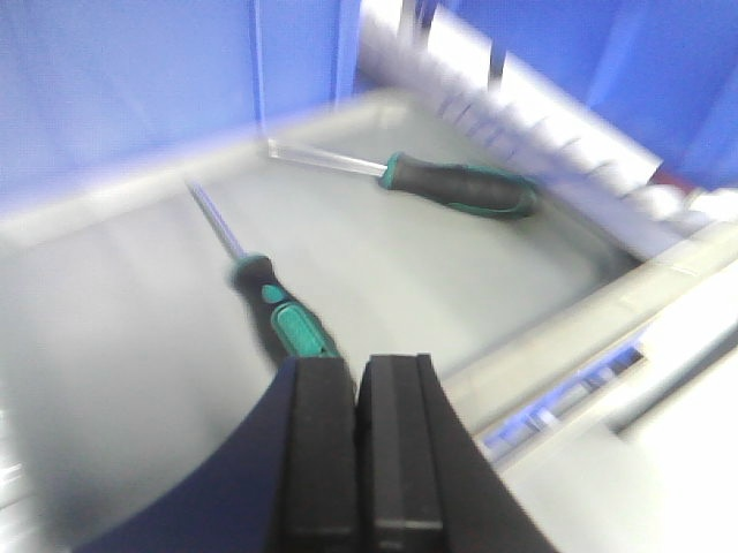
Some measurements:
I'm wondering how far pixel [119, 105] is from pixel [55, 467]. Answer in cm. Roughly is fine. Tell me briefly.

Around 23 cm.

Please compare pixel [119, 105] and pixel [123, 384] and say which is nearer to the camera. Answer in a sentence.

That would be pixel [123, 384].

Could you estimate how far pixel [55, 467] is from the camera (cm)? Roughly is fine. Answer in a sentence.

The depth is 26 cm.

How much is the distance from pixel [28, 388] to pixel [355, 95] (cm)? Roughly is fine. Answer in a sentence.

That's roughly 33 cm.

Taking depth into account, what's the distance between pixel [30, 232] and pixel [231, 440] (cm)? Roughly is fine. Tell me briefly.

Best guess: 35 cm.

